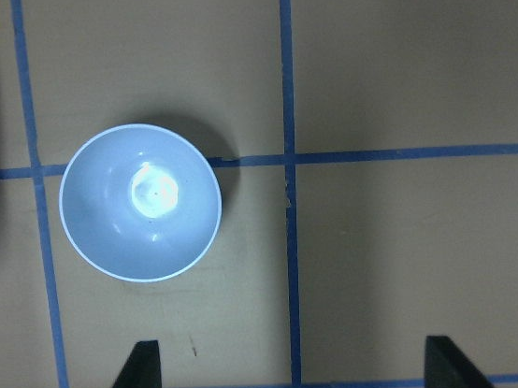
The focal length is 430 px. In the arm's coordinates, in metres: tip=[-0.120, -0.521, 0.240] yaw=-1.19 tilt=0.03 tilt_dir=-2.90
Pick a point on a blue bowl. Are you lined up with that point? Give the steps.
Blue bowl: pixel (139, 203)
Where the gripper would land: (271, 215)
Offset right in the picture ~ -0.126 m
Offset up in the picture ~ 0.016 m
Picture right, in the arm's axes = (cos(yaw), sin(yaw)) = (cos(-1.19), sin(-1.19)) = (0.372, -0.928)
Picture up, in the arm's axes = (-sin(yaw), cos(yaw)) = (0.928, 0.372)
Move = offset right * picture right + offset up * picture up = -0.126 * (0.372, -0.928) + 0.016 * (0.928, 0.372) = (-0.032, 0.123) m
New position = tip + move = (-0.120, -0.521) + (-0.032, 0.123) = (-0.152, -0.398) m
Length of the move = sqrt((-0.032)**2 + 0.123**2) = 0.127 m
Lined up (within 0.02 m)? 0.127 >= 0.02, so no
